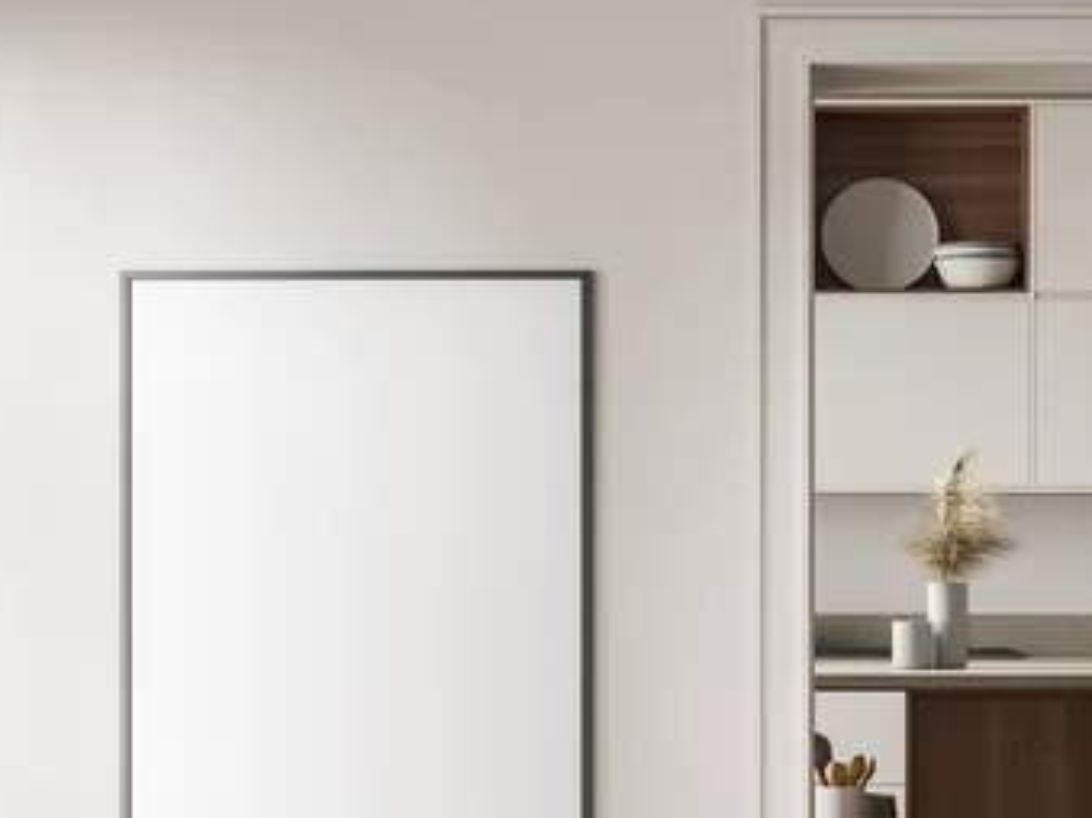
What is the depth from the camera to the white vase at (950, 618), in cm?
663.5
